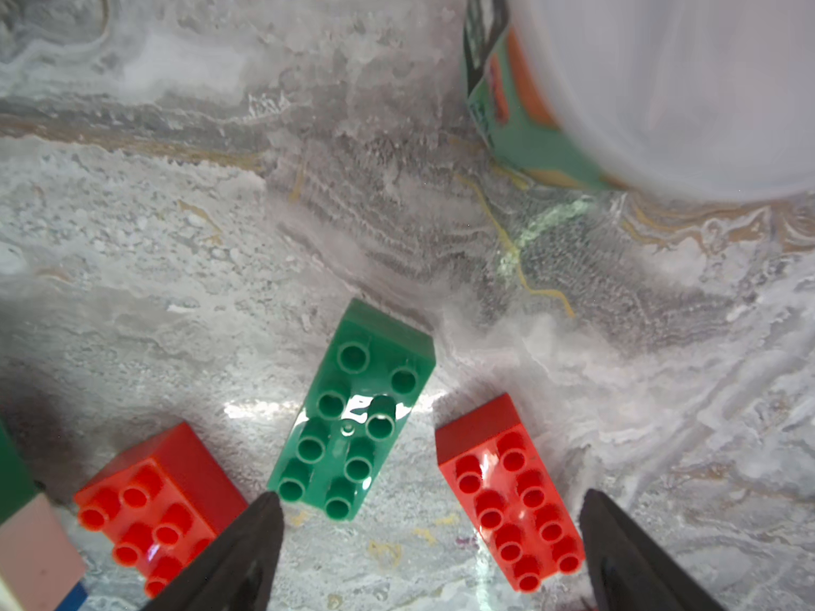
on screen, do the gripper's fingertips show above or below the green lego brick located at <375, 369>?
below
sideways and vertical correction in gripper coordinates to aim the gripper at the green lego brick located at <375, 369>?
left by 1.6 cm, up by 2.5 cm
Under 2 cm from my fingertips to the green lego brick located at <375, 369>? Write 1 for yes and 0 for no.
0
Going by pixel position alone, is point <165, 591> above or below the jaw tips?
below
